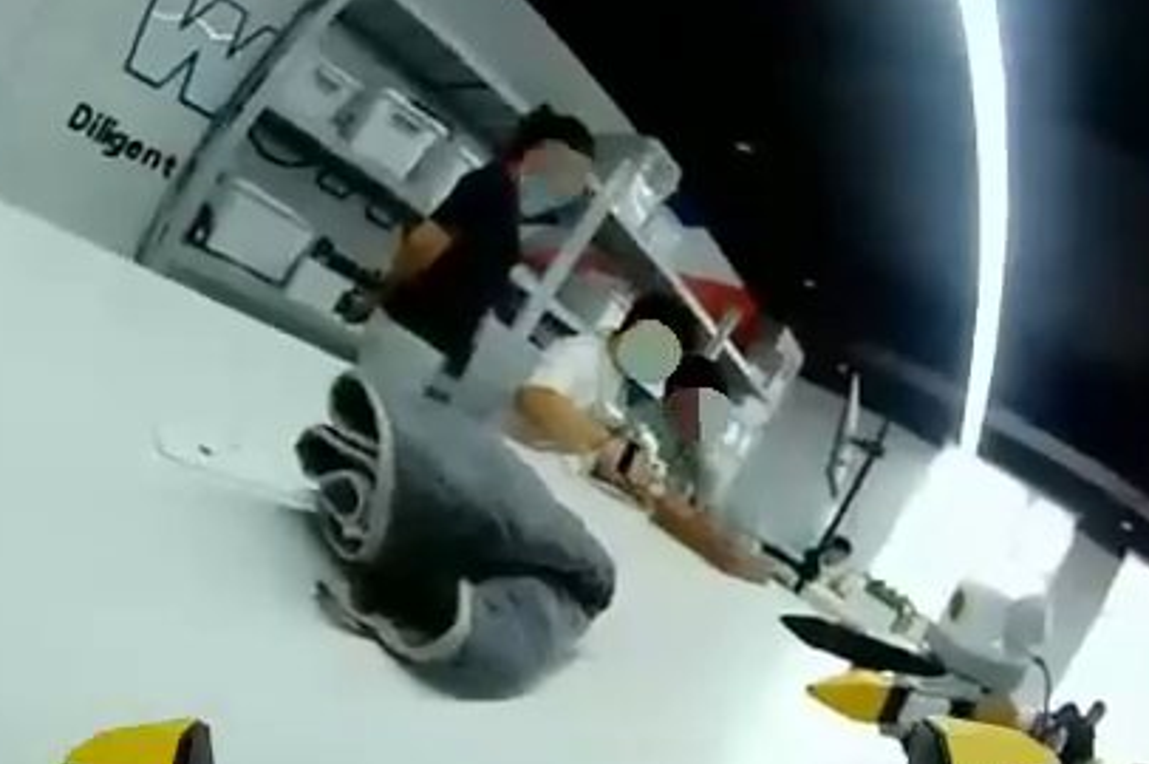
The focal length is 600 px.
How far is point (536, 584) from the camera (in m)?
0.304
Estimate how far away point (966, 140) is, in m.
2.118
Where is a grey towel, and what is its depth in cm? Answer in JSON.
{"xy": [474, 578], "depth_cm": 28.6}
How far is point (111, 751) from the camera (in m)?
0.076
